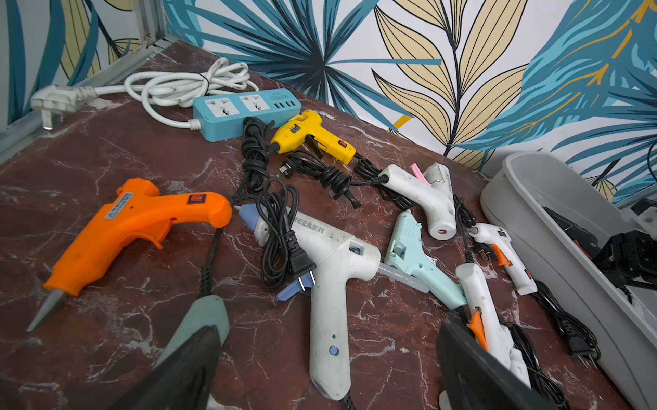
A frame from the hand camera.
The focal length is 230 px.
To grab the orange gun @ (142, 220), do I steer left or right? Answer: Left
Need the left-right offset of the big white gun @ (334, 269) wrt the fingertips. Measure in millimetres. Answer: 7mm to the right
Distance from the jaw tips to the big white gun @ (334, 269) along the approach axis, in millimetres? Answer: 123mm
